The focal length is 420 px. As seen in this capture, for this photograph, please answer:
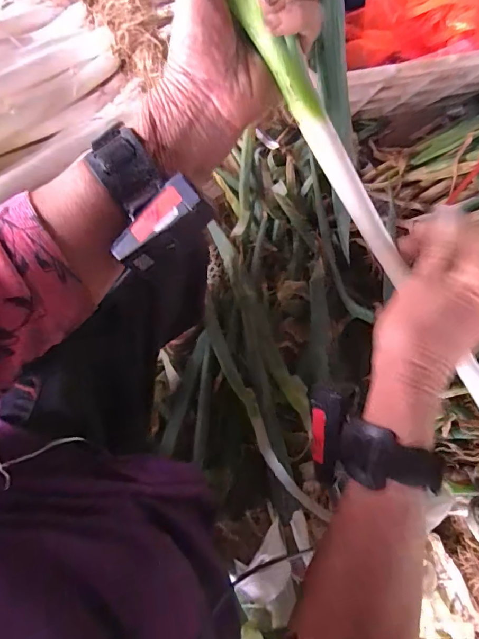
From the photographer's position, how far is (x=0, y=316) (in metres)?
0.288

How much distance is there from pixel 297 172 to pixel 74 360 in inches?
23.82

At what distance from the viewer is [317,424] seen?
0.302m

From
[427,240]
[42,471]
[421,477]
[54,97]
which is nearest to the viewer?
[421,477]

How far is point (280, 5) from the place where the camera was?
24.9cm

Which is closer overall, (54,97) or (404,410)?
(404,410)

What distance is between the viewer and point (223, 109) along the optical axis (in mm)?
279

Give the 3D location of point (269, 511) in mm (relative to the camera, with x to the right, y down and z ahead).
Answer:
(44, 260, 574)

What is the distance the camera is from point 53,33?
0.543 m

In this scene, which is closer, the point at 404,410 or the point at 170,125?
the point at 404,410

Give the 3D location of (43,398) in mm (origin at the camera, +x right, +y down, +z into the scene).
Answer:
(-150, 62, 350)

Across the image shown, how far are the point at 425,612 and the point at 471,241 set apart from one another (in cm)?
64.1

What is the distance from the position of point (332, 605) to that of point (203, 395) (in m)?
0.434

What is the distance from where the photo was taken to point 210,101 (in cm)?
28.0

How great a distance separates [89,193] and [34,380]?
15.3cm

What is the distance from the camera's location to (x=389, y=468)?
237 millimetres

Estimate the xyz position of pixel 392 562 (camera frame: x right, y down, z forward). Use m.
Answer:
(0.087, 0.136, 0.228)

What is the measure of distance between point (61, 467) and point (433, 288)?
319 mm

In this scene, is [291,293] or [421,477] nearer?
[421,477]

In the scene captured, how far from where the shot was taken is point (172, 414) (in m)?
0.679

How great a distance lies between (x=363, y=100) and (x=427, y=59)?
0.147 m

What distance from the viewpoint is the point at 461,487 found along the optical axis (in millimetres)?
619

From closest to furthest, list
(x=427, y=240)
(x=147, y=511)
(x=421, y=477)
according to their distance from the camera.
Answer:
(x=421, y=477) → (x=427, y=240) → (x=147, y=511)
